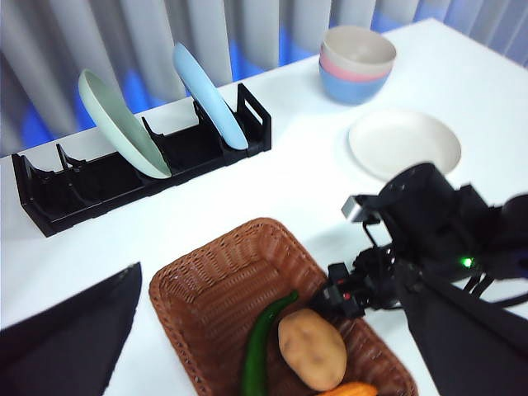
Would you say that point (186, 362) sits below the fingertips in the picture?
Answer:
yes
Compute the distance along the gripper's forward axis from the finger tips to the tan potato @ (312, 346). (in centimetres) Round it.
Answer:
21 centimetres
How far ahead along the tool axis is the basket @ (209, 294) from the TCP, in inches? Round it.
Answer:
13 inches
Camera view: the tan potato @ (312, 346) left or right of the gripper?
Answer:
right
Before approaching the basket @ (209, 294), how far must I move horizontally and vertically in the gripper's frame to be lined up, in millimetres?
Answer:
left: 85 millimetres, then down: 238 millimetres
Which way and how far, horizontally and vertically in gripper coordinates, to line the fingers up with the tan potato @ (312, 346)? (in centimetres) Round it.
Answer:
right: 4 centimetres, then down: 22 centimetres
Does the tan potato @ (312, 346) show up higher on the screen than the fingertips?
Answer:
no
